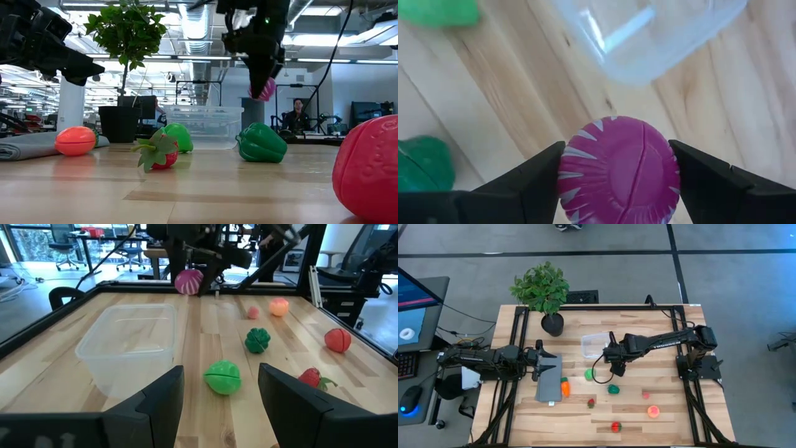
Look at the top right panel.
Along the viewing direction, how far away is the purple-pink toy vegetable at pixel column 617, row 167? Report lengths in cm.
8 centimeters

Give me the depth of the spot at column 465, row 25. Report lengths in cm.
17 centimeters

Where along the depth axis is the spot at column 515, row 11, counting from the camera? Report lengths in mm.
185 millimeters

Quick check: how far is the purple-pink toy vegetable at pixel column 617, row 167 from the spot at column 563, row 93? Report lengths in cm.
14 centimeters

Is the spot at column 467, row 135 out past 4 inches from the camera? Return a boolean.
true

